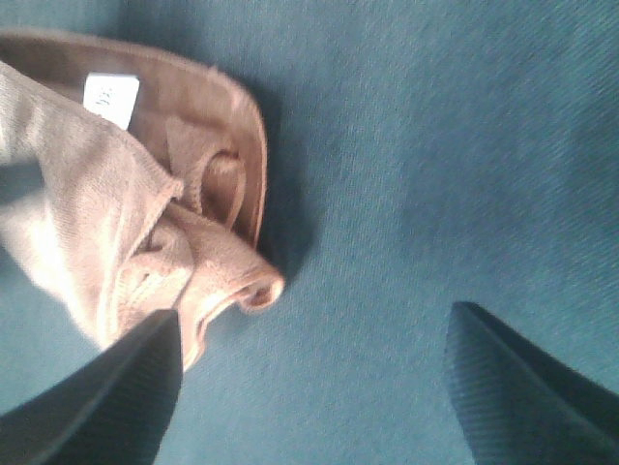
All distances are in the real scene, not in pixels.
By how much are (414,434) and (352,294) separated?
0.069m

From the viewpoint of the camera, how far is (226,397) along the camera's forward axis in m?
0.268

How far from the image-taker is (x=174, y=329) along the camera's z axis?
0.114 meters

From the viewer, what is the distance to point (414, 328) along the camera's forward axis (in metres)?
0.214

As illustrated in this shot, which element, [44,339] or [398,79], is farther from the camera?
[44,339]

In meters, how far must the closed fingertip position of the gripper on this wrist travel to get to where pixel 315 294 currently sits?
0.113

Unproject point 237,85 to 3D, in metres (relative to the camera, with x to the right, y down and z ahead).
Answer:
(-0.034, -0.061, 0.228)

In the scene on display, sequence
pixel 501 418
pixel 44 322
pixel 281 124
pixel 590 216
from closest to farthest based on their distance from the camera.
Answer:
pixel 501 418, pixel 590 216, pixel 281 124, pixel 44 322

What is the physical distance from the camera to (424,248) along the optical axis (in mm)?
206

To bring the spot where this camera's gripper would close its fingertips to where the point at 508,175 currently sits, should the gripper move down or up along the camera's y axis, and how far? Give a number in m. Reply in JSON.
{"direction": "up", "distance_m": 0.047}

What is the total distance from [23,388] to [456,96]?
1.148 feet

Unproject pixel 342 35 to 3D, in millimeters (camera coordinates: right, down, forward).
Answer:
(14, -77, 207)

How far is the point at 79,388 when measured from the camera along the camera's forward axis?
0.268 feet

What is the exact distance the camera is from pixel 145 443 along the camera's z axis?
0.319ft

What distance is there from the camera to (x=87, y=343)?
1.021 ft

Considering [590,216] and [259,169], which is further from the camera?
[259,169]

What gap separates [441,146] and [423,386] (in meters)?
0.106

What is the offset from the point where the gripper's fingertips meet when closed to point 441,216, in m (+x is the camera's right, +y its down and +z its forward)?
(0.055, -0.031, 0.081)

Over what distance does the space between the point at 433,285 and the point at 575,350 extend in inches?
2.25

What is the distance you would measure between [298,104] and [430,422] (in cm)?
15.5

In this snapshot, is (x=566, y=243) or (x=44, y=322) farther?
(x=44, y=322)

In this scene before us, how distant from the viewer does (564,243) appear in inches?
7.21

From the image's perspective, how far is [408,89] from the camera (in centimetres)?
19.9

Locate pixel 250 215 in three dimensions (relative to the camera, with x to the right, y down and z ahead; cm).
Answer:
(-2.8, 0.0, 23.2)

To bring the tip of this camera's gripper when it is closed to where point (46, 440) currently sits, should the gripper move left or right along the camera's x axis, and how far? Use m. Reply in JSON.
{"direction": "left", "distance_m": 0.036}

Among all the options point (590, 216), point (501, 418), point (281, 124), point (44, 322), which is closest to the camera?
point (501, 418)

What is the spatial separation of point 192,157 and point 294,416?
5.53 inches
